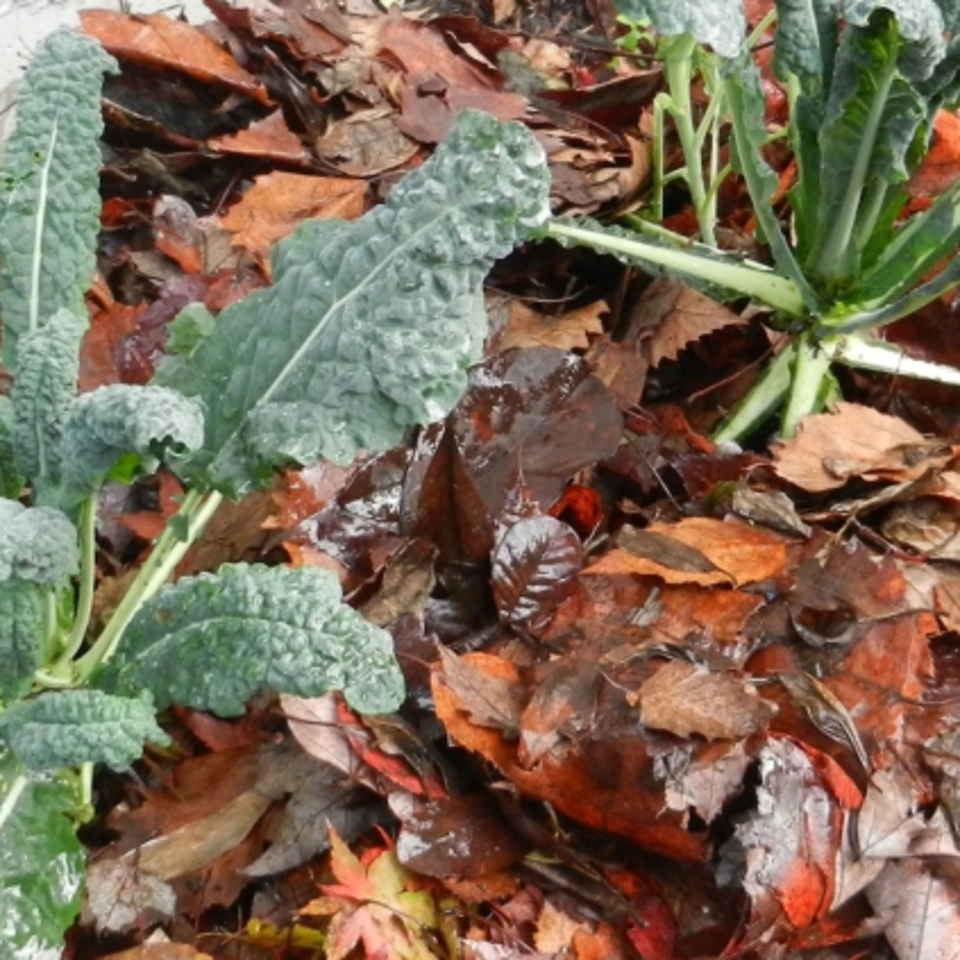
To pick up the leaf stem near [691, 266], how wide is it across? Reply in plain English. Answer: From the image, the width of the leaf stem near [691, 266] is estimated at 0.010m.
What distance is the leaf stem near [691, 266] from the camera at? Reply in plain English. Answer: The distance between the lens and the leaf stem near [691, 266] is 0.751m.
